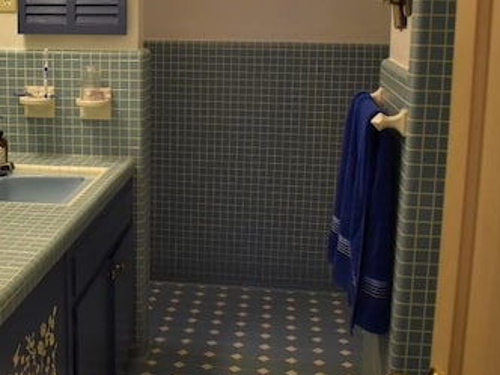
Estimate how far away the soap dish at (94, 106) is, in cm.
291.0
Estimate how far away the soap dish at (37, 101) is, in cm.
294.9
